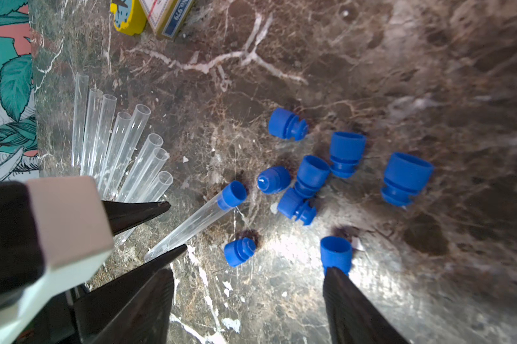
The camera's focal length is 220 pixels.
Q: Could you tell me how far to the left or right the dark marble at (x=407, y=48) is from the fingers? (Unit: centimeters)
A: right: 7.3 centimeters
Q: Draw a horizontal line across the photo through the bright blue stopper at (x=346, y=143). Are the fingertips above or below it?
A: below
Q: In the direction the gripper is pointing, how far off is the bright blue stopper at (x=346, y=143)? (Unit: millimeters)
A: roughly 34 millimeters
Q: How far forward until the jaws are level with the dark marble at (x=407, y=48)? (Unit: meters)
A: roughly 0.047 meters
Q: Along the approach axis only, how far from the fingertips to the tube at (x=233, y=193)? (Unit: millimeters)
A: roughly 61 millimeters
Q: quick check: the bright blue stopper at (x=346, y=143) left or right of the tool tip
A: right
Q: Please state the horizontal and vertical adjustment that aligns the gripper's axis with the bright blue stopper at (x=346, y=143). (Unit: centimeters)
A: right: 4.8 centimeters / up: 4.5 centimeters
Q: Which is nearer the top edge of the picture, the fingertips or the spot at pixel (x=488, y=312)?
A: the fingertips
